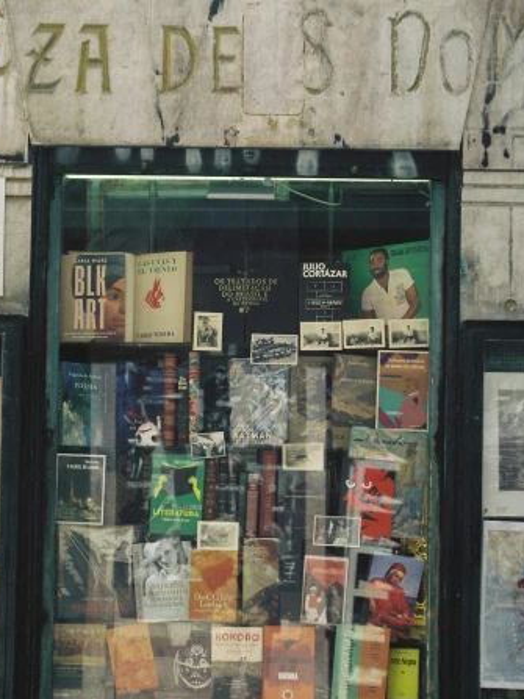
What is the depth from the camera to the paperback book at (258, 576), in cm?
547.7
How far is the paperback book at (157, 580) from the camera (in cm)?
548.4
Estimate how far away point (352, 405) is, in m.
5.492
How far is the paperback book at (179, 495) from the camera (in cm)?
549.6
